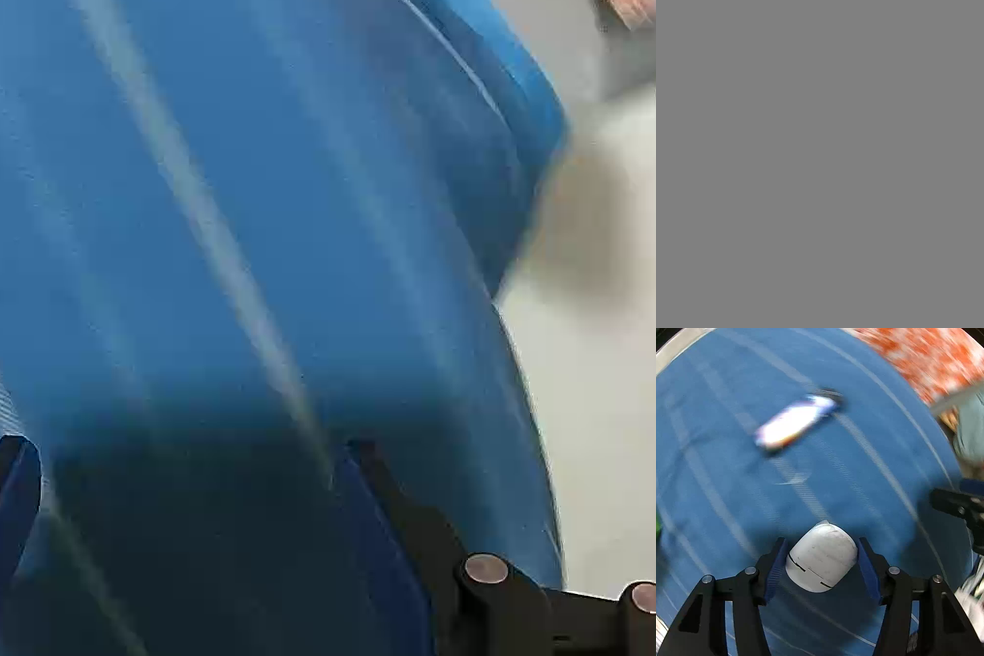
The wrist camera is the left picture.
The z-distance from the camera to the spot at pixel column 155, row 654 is 0.151 metres.
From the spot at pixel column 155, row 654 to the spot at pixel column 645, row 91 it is 0.495 metres.
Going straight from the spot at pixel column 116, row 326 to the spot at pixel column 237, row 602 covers 0.082 metres.
